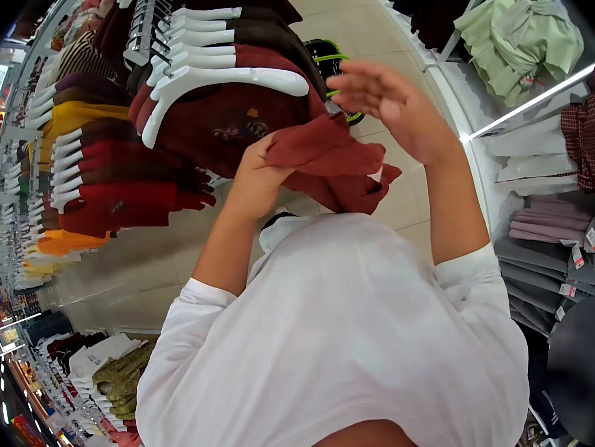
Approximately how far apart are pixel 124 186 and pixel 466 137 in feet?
5.381

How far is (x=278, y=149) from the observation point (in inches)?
8.26

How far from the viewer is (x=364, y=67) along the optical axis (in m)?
0.183

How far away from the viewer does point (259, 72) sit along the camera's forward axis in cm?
31.1

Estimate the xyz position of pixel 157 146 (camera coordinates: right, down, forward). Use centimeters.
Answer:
(-39.8, -22.3, 53.4)

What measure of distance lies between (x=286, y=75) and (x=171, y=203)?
2.056ft

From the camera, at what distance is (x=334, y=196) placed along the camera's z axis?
1.152 ft

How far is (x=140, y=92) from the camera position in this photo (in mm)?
336

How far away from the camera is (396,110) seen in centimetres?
16.3

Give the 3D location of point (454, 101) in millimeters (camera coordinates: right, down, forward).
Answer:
(910, -716, 951)

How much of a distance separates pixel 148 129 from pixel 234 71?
0.229m

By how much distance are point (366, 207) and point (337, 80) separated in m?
0.315

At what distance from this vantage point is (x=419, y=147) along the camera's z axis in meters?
0.216

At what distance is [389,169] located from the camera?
0.649 metres

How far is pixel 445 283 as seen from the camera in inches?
10.25

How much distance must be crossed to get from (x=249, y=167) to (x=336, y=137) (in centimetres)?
10.5

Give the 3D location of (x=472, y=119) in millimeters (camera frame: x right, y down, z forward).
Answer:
(987, -601, 907)
